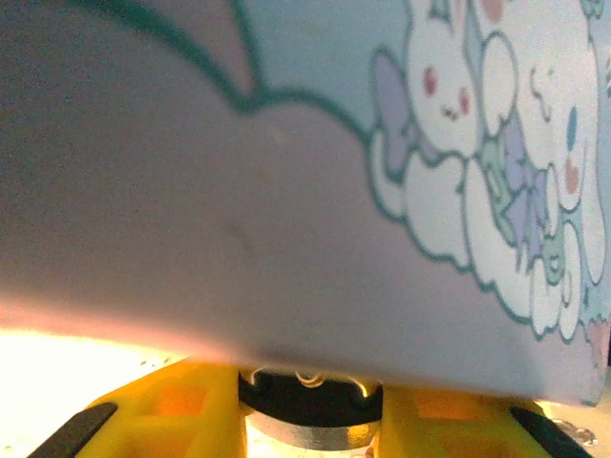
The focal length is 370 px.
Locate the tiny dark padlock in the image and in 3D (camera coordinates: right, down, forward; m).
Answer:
(310, 393), at (0.001, 0.033, 0.075)

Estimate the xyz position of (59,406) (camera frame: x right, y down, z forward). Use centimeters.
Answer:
(-7.8, 5.6, 11.6)

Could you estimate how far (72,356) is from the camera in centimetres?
11.4

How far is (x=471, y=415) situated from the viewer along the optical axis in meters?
0.063

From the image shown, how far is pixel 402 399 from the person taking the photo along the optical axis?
0.210ft

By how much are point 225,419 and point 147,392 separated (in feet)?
0.052

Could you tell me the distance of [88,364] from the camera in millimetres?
119

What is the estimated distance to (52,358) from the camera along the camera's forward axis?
0.363 ft

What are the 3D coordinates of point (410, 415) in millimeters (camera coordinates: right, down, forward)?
(17, 30, 60)

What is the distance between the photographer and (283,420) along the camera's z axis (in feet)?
0.243

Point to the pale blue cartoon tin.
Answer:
(315,191)

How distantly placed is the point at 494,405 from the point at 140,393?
0.202 feet

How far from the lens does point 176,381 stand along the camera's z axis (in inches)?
2.70

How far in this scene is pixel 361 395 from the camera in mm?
72

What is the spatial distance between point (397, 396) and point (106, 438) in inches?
1.85
